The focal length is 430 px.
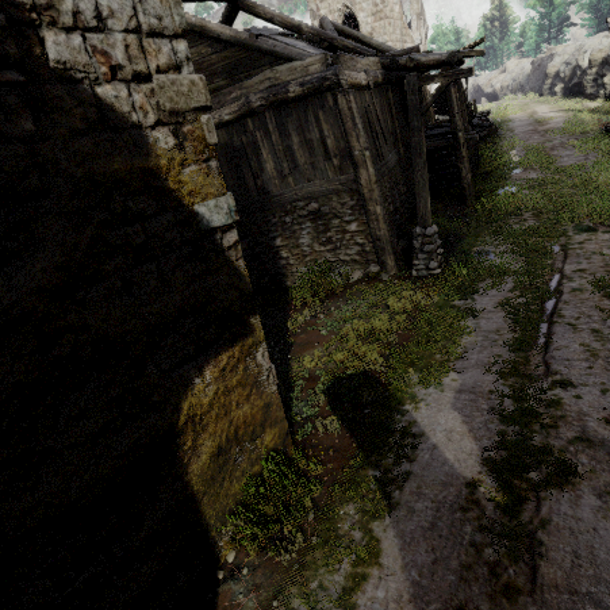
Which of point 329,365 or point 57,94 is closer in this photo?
point 57,94

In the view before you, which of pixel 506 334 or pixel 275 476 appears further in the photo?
pixel 506 334

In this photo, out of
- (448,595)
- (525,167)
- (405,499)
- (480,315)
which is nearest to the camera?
(448,595)

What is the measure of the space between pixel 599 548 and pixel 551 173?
1545 cm

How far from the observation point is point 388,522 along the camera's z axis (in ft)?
17.5

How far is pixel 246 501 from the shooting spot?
5.99m

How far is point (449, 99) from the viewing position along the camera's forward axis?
14.4 m

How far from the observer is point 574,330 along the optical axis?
7.76 meters

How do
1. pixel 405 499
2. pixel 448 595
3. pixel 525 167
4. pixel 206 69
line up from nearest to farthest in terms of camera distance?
1. pixel 448 595
2. pixel 405 499
3. pixel 206 69
4. pixel 525 167

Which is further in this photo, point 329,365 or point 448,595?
point 329,365

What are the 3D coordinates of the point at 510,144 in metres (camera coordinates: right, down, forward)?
(10.52, -8.18, 21.61)

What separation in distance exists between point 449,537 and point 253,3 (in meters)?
16.8

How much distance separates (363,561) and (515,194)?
12861 mm

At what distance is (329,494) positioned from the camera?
244 inches

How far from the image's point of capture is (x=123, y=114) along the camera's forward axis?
4.44 m

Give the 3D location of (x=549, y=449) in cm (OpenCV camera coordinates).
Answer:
(336, 199, 557)

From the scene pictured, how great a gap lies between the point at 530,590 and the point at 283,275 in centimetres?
1060

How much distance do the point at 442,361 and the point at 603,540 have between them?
392 cm

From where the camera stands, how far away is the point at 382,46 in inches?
880

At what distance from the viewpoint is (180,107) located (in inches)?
194

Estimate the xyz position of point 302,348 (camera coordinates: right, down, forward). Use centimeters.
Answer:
(-3, 101, 997)

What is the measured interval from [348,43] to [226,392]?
44.1 feet

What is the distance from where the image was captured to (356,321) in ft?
33.1
